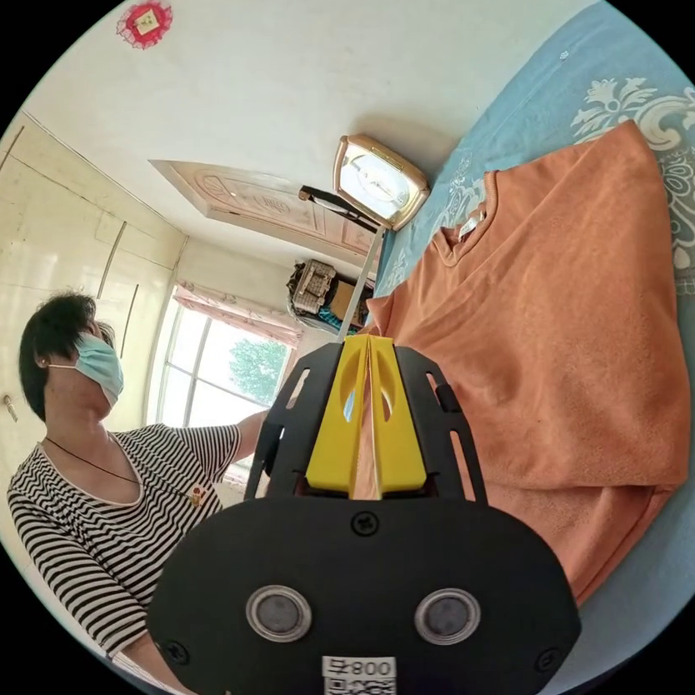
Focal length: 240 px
Which object lies further away from the lens, the surface at (532, 179) or the brown shirt @ (563, 312)?
The surface at (532, 179).
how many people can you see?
Just one.
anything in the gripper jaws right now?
No, the yellow jaws don't appear to be holding anything.
Estimate the distance from the camera to the surface at (514, 487).
12.5 centimeters.
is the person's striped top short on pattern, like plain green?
No, it's black and white striped.
Distance from the surface at (456, 356) to the brown shirt @ (563, 312)?
14.3 centimeters.
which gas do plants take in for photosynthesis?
Carbon dioxide.
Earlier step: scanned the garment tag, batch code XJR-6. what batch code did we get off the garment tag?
The batch code was XJR-6.
What's the camera depth reading for the surface at (191, 359)?
335.9 centimeters.
